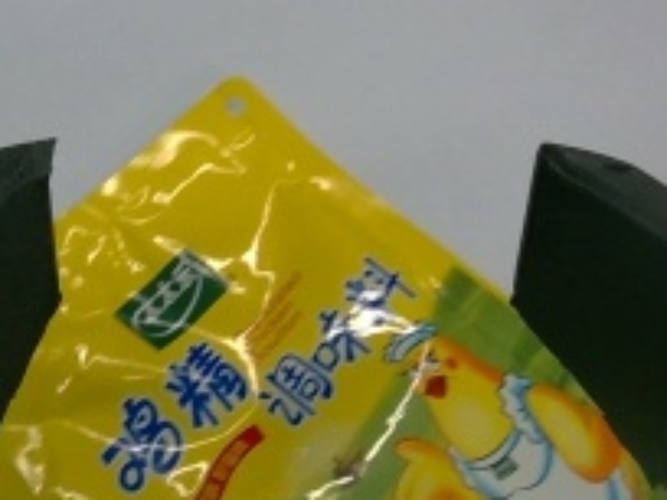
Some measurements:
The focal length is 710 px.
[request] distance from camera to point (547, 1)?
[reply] 32.7 cm.
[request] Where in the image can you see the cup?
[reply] Not in view.
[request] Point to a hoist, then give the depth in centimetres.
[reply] Not in the image.
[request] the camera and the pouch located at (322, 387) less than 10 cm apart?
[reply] No.
